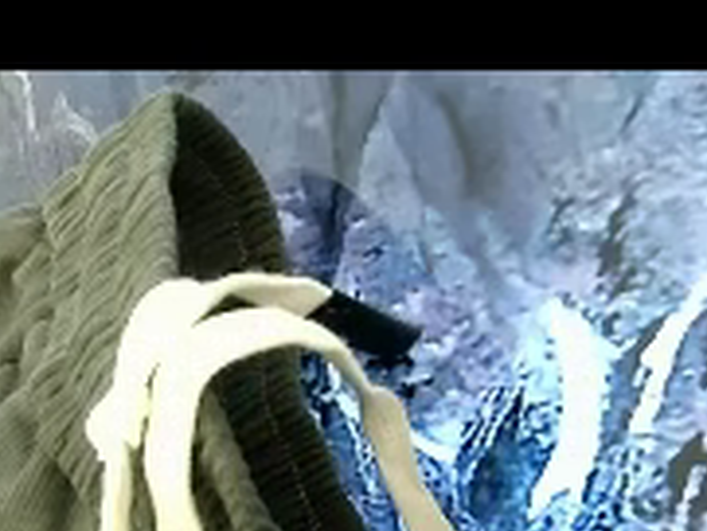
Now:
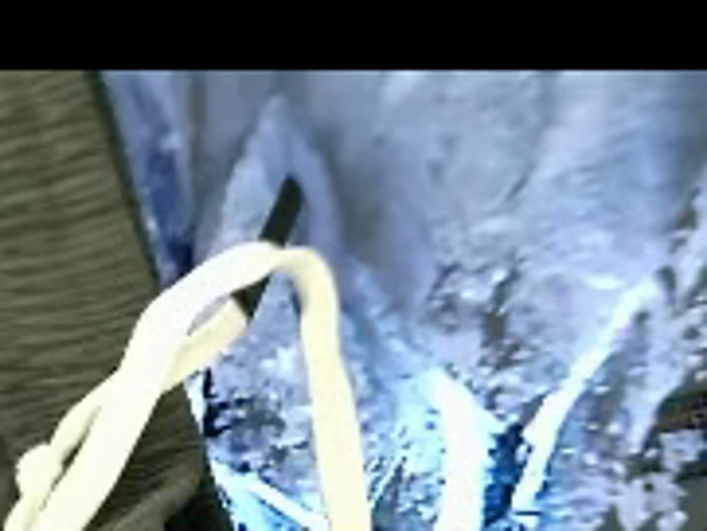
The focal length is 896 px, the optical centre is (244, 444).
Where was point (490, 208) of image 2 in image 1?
[604, 140]
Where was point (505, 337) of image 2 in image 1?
[622, 263]
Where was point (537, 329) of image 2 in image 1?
[653, 253]
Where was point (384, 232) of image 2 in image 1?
[503, 175]
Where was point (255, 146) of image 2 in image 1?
[387, 110]
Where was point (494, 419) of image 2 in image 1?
[610, 345]
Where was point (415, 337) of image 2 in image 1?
[534, 271]
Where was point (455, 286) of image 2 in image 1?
[571, 219]
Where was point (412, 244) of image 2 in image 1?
[529, 183]
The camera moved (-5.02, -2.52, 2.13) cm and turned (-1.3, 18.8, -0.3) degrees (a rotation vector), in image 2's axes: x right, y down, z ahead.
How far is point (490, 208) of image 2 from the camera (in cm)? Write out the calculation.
Same point in image 1: (604, 140)
Lens distortion: small
Without the rotation = (604, 140) rotated by (1.3, -18.8, 0.3) degrees = (295, 141)
Shift in x = 295 − 490 = -195 px
Pixels from centre = 295 − 244 = 51 px
Depth = (focal length × move right − pixels from centre × move ahead) / shift = (896 × (-5.02) − 51 × 2.13) / (-195) = (-4497.92 − 108.63) / (-195) = -4606.55 / (-195) = 23.6 cm
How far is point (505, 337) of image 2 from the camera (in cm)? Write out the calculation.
Same point in image 1: (622, 263)
Lens distortion: small
Without the rotation = (622, 263) rotated by (1.3, -18.8, 0.3) degrees = (310, 257)
Shift in x = 310 − 505 = -195 px
Pixels from centre = 310 − 244 = 66 px
Depth = (focal length × move right − pixels from centre × move ahead) / shift = (896 × (-5.02) − 66 × 2.13) / (-195) = (-4497.92 − 140.58) / (-195) = -4638.5 / (-195) = 23.8 cm
